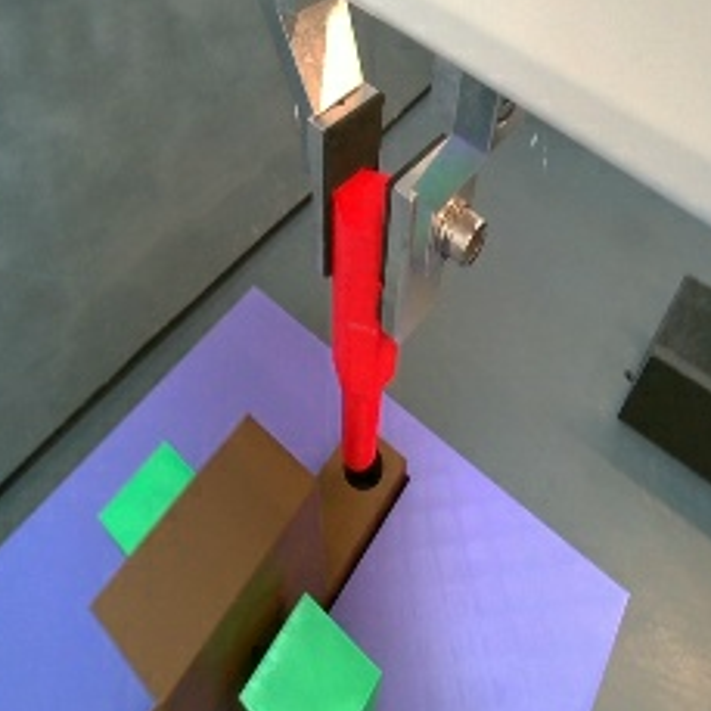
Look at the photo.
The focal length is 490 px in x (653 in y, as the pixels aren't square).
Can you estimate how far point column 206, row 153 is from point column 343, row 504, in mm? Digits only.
248

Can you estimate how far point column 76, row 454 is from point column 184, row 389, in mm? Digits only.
101

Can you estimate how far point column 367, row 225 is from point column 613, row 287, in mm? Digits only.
314

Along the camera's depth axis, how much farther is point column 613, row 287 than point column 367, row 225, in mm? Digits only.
247

